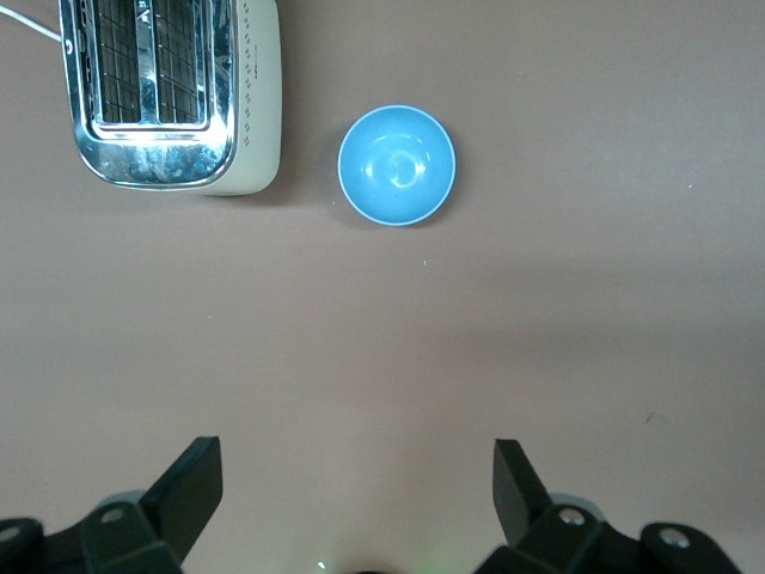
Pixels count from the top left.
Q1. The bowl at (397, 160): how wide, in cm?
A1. Best guess: 13.6 centimetres.

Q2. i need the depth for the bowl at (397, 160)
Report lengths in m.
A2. Approximately 0.573 metres.

